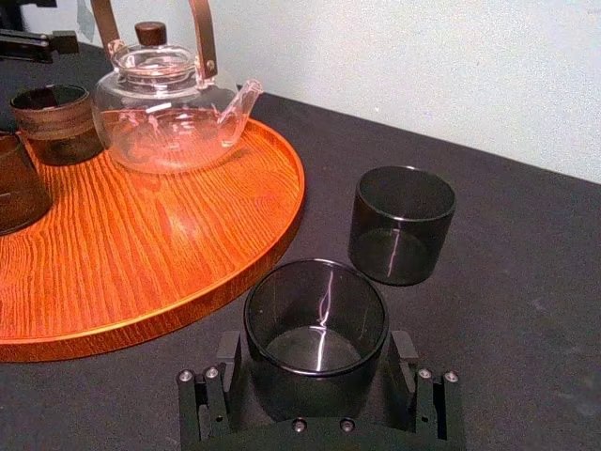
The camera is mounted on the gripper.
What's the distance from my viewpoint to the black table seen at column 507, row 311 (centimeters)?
It's roughly 24.0 centimeters from the lens.
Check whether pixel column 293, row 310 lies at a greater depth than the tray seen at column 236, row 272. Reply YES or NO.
NO
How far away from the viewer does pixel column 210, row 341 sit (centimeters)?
It's about 21.9 centimeters away.
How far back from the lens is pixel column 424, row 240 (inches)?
9.1 inches, roughly.
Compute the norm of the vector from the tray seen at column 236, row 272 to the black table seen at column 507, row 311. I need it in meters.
Looks like 0.178 meters.
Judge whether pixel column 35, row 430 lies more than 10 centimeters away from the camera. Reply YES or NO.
YES
